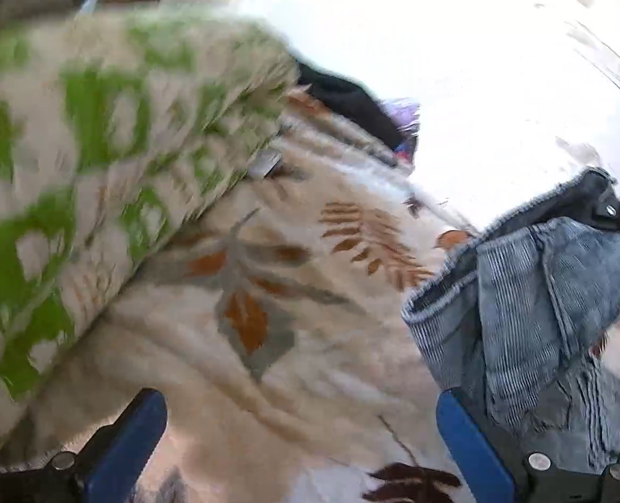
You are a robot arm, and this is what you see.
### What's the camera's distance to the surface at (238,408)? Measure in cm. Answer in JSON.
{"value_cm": 14.5}

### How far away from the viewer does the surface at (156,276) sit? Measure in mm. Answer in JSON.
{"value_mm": 183}

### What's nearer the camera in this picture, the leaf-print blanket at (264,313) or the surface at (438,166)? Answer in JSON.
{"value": "leaf-print blanket at (264,313)"}

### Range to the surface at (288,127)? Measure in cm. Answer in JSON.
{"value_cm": 46.4}

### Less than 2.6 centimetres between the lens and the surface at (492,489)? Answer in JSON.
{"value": false}

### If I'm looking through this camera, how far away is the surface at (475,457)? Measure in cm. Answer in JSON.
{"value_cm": 7.0}

